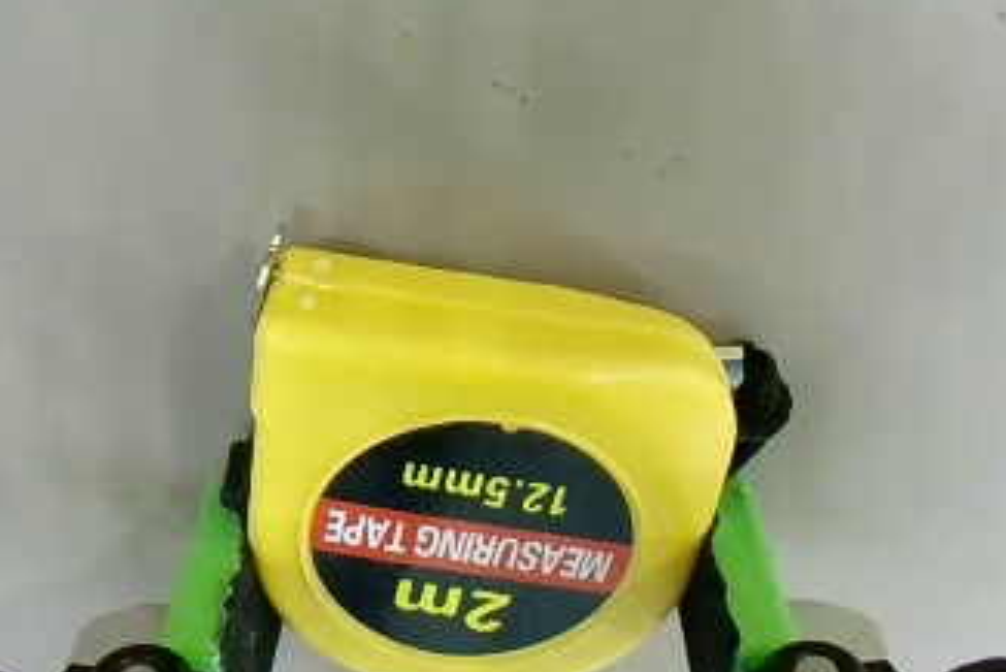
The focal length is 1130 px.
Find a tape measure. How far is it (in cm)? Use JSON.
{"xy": [490, 456], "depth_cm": 11.7}
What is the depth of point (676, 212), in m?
0.140
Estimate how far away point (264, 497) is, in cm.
12.0
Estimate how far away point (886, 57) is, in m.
0.132
